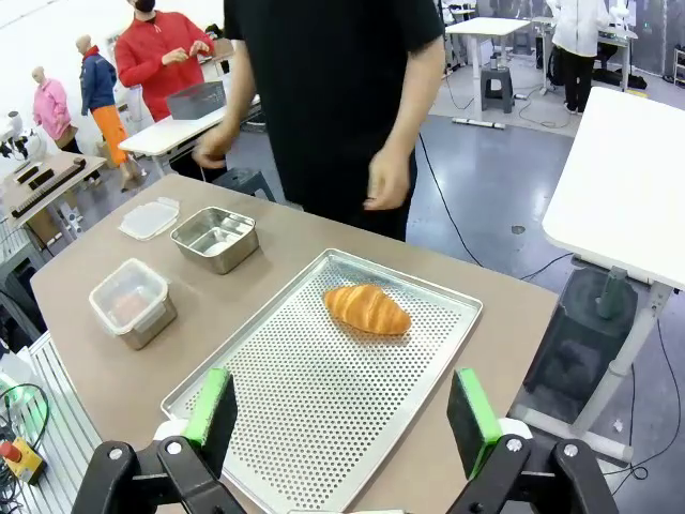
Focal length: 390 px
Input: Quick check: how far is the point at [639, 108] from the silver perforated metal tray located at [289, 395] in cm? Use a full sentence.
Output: From the point at [639, 108] to the silver perforated metal tray located at [289, 395] it is 153.9 cm.
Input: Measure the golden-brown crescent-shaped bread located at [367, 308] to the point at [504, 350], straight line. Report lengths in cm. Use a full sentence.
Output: As the crow flies, the golden-brown crescent-shaped bread located at [367, 308] to the point at [504, 350] is 20.1 cm.
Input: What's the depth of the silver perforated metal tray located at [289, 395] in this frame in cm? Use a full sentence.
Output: The z-distance from the camera to the silver perforated metal tray located at [289, 395] is 50.1 cm.
